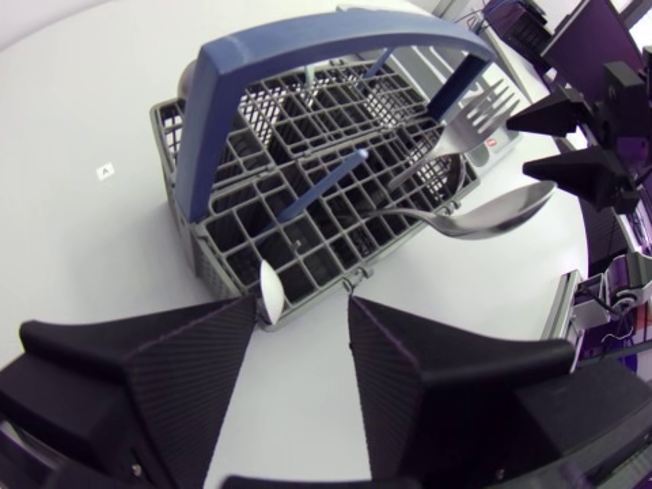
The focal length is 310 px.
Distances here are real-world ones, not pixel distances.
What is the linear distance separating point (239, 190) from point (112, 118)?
23.6 centimetres

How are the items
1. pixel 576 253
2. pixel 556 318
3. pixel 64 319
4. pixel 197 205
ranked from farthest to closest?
pixel 576 253
pixel 556 318
pixel 64 319
pixel 197 205

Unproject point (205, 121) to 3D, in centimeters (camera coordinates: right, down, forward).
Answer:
(-4.1, -4.1, 9.2)

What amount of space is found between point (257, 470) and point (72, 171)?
1.068ft

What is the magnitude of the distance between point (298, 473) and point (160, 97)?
1.347ft

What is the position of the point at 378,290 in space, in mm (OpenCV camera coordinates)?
(53, 46, 306)

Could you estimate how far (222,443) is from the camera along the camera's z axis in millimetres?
204

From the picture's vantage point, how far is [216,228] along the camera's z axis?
159 mm

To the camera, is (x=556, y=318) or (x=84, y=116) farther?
(x=556, y=318)

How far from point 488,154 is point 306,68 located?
354 millimetres

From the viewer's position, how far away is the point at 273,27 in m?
0.08

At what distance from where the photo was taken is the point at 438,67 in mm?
521

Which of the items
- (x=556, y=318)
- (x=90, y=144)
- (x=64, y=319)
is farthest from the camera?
(x=556, y=318)

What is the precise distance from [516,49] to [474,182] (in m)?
1.31

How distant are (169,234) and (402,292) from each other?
23.7 centimetres

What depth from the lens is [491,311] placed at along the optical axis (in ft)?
1.17

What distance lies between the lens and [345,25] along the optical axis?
0.285 feet

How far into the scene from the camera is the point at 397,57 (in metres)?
0.46

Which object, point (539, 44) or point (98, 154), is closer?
point (98, 154)

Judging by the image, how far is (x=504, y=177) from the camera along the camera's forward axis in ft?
1.58

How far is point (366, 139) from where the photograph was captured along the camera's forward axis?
205 millimetres

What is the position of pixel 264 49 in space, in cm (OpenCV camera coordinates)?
(-1.9, -5.9, 7.8)

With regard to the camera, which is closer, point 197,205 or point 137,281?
point 197,205
